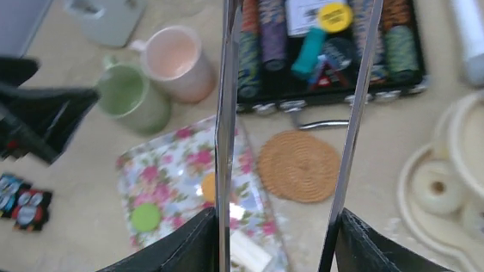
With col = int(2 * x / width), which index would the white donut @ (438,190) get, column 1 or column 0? column 1
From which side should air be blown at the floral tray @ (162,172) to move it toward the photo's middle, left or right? left
